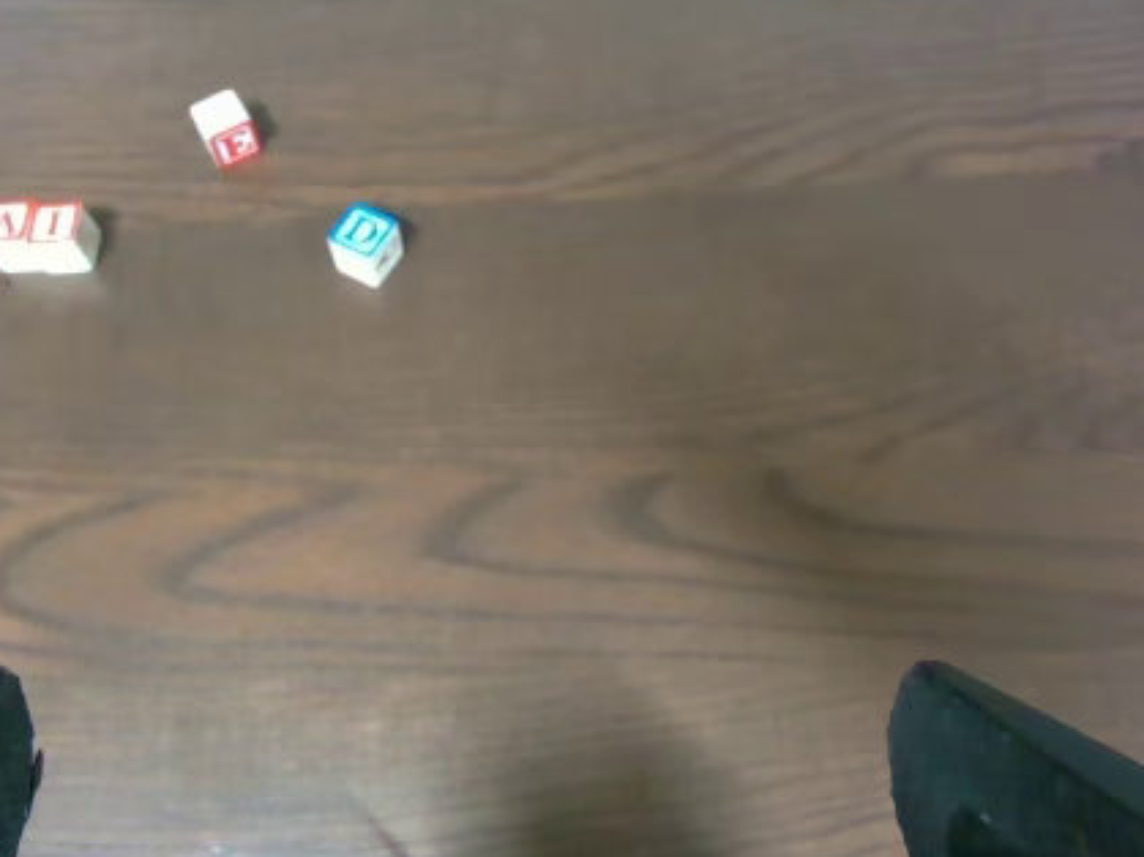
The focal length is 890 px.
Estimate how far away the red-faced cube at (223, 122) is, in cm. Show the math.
Physical span ≈ 4.2 cm
Edges: (211, 97), (242, 160)
Span in the image = √((242 - 211)² + (160 - 97)²) = 70 px
Depth = focal length · physical span / span in the image = 890 · 4.2 / 70 = 53.4 cm
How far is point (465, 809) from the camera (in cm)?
39.4
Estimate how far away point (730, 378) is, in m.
0.47
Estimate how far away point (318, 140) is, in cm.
56.8
